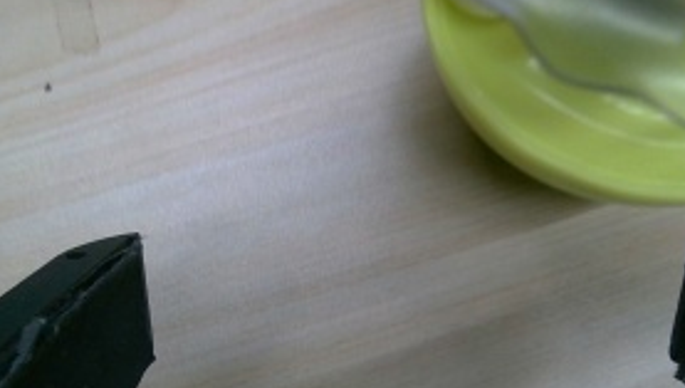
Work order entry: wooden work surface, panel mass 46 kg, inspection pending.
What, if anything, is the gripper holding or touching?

Nothing visible

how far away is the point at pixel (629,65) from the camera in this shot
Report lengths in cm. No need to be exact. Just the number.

8

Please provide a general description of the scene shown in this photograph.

The photograph shows a pale surface with a wood grain, viewed from close range. A rounded yellow-green object, with something translucent and wavy-edged within it, is partly visible at the upper right. Dark gripper parts appear at the lower left and at the right edge.

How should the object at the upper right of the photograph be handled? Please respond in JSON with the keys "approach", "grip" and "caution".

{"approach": "Move toward the upper right until the whole object is in view", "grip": "Grasp the rounded rim gently", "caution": "Keep the object level so that the translucent item within it is not disturbed"}

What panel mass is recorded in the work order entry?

46 kg

